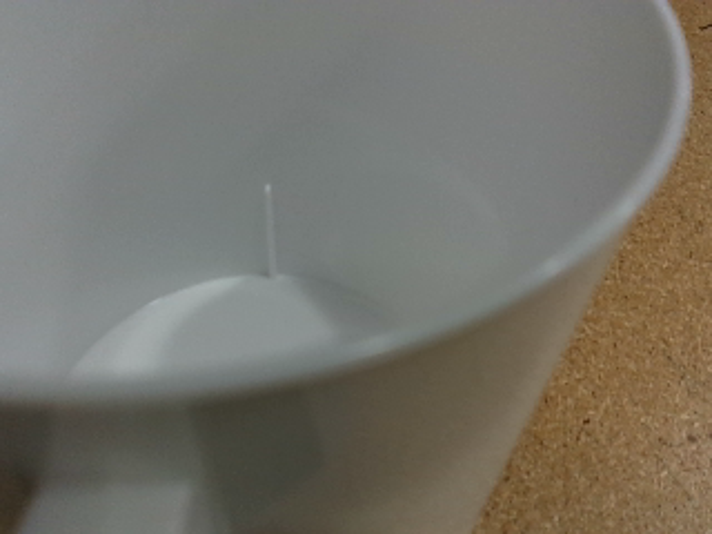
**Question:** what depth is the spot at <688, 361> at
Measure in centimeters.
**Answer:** 23.2 cm

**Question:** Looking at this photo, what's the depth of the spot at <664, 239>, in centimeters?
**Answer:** 26.4 cm

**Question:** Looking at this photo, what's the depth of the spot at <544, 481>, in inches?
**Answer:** 8.0 in

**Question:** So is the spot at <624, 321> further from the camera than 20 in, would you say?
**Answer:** no

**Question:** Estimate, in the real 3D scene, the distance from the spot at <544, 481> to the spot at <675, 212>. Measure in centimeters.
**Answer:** 13.1 cm

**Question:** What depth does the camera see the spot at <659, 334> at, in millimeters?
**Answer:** 238 mm

